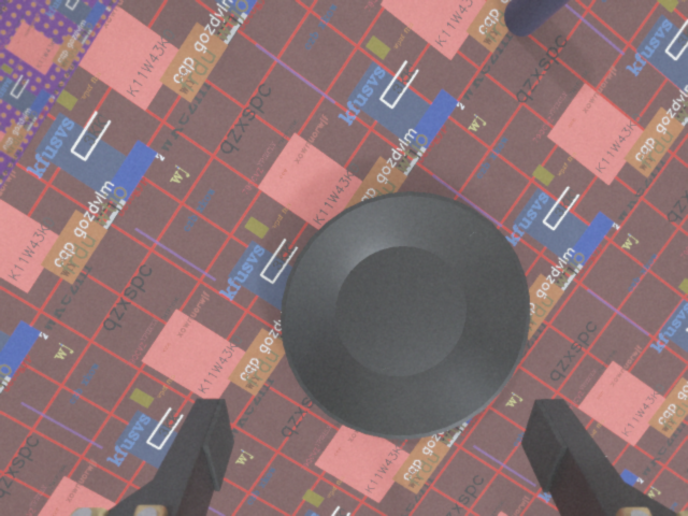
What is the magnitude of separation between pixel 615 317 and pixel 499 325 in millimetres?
104

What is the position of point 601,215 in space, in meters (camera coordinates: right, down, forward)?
(0.198, -0.033, 0.285)

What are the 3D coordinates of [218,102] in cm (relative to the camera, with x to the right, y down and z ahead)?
(-8.7, -10.8, 25.7)

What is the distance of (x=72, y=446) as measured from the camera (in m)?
0.276

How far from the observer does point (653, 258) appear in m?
0.292

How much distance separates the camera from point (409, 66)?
26.4 cm

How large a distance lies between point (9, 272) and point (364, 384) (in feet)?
0.866

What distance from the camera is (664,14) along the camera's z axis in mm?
272

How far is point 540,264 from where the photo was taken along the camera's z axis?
286mm

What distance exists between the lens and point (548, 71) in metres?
0.271

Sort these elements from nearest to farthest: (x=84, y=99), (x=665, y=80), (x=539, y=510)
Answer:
(x=84, y=99)
(x=665, y=80)
(x=539, y=510)

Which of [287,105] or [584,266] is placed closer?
[287,105]

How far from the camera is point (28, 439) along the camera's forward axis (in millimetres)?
273

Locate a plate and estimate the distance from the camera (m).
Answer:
(405, 315), 0.279 m

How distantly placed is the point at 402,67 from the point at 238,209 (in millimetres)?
154

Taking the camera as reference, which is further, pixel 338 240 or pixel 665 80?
pixel 665 80

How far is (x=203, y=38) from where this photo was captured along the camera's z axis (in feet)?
0.828

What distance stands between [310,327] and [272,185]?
10.5cm
